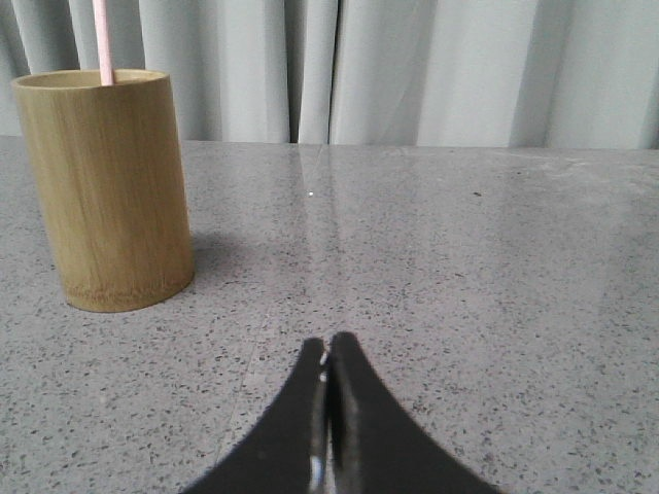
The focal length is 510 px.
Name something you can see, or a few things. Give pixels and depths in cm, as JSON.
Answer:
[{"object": "chopstick", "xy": [102, 40], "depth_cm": 30.1}, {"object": "holder", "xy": [106, 188], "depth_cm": 26.6}]

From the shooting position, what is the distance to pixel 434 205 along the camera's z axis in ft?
1.530

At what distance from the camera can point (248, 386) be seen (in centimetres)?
24.1

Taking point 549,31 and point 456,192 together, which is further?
point 549,31

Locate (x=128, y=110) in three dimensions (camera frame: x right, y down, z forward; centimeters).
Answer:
(-10.0, -6.3, 25.9)

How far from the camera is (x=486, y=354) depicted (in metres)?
0.264

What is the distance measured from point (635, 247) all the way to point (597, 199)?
0.361 feet

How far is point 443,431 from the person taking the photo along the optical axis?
0.709 feet

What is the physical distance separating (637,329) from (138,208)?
285 millimetres

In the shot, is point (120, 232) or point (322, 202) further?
point (322, 202)

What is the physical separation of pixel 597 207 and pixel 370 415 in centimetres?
45.4

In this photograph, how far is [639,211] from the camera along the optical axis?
1.481ft

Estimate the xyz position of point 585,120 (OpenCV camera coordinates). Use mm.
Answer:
(333, -147, 657)

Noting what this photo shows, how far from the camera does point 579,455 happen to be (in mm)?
205

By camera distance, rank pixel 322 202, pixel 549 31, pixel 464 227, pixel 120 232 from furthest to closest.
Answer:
pixel 549 31, pixel 322 202, pixel 464 227, pixel 120 232

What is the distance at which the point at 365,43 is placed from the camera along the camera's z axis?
2.034 feet

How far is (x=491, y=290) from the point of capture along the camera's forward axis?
0.323 m

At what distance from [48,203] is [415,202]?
0.307 m
